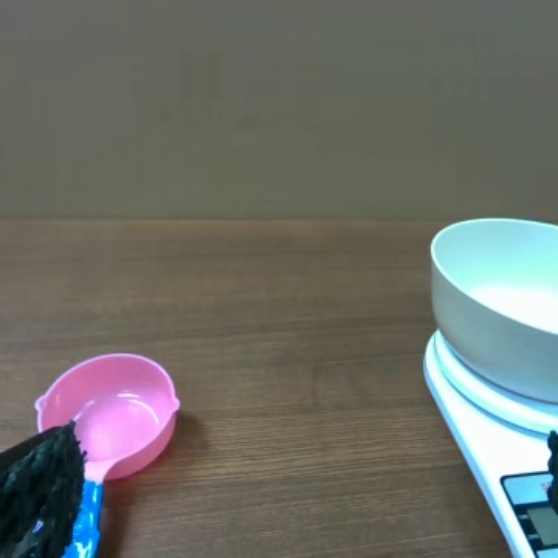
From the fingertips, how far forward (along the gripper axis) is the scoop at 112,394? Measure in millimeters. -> 183
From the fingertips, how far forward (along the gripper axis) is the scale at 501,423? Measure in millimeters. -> 172
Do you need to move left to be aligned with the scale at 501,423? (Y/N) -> N
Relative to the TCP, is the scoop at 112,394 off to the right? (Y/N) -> N
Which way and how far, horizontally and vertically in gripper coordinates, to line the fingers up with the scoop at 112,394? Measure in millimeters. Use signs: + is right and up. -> -136, -133
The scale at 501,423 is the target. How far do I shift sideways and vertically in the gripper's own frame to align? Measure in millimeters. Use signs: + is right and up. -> 109, -147
